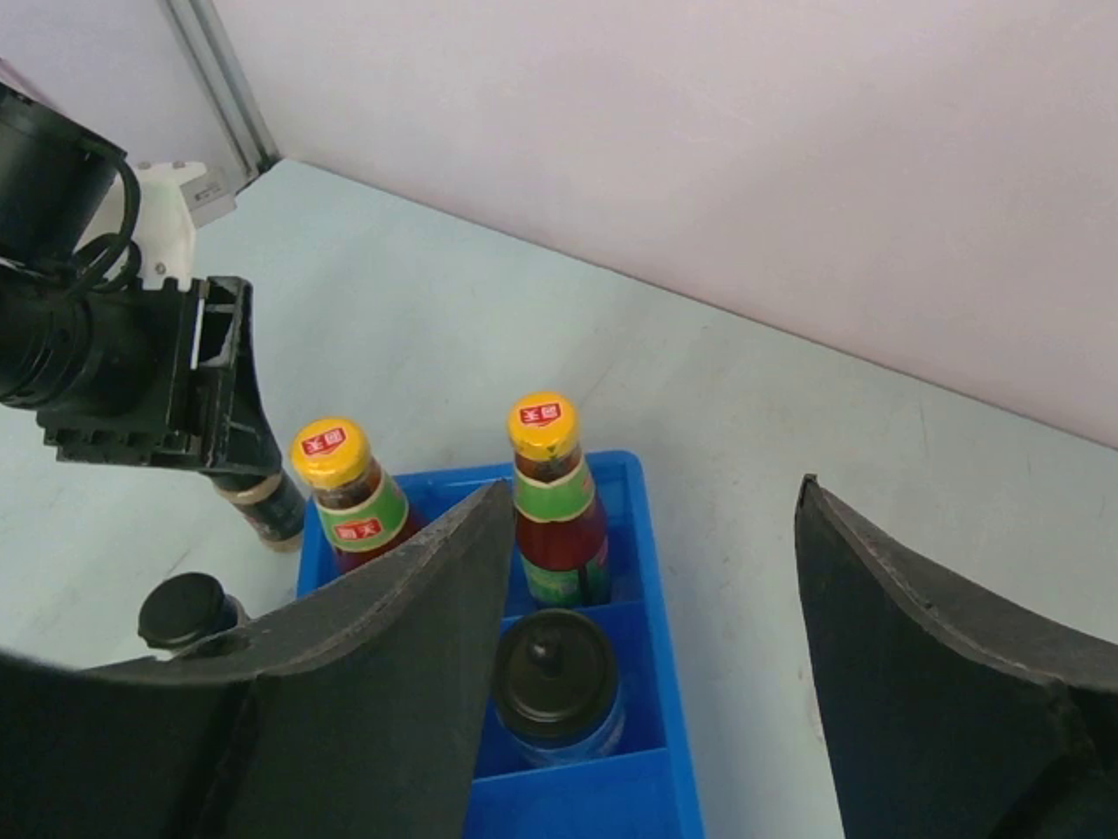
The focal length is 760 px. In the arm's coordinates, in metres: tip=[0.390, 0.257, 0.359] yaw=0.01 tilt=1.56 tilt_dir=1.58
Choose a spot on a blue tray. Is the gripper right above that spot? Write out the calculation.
Blue tray: pixel (624, 794)
Spot straight below the gripper: (652, 828)
Offset right in the image ~ -0.016 m
Offset up in the image ~ 0.015 m
Image right, in the arm's axes = (cos(yaw), sin(yaw)) = (cos(0.01), sin(0.01)) = (1.000, 0.010)
Image up, in the arm's axes = (-sin(yaw), cos(yaw)) = (-0.010, 1.000)
Move = offset right * image right + offset up * image up = -0.016 * (1.000, 0.010) + 0.015 * (-0.010, 1.000) = (-0.016, 0.015) m
Goal = tip + move = (0.390, 0.257) + (-0.016, 0.015) = (0.374, 0.272) m
Distance to move = sqrt((-0.016)**2 + 0.015**2) = 0.022 m
Lined up (within 0.02 m)? 0.022 >= 0.02, so no
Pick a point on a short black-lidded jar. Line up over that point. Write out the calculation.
Short black-lidded jar: pixel (187, 612)
Spot straight below the gripper: (652, 828)
Offset right in the image ~ -0.237 m
Offset up in the image ~ 0.078 m
Image right, in the arm's axes = (cos(yaw), sin(yaw)) = (cos(0.01), sin(0.01)) = (1.000, 0.010)
Image up, in the arm's axes = (-sin(yaw), cos(yaw)) = (-0.010, 1.000)
Move = offset right * image right + offset up * image up = -0.237 * (1.000, 0.010) + 0.078 * (-0.010, 1.000) = (-0.238, 0.076) m
Goal = tip + move = (0.390, 0.257) + (-0.238, 0.076) = (0.152, 0.333) m
Distance to move = sqrt((-0.238)**2 + 0.076**2) = 0.250 m
Lined up to begin with (within 0.02 m)? 0.250 >= 0.02, so no
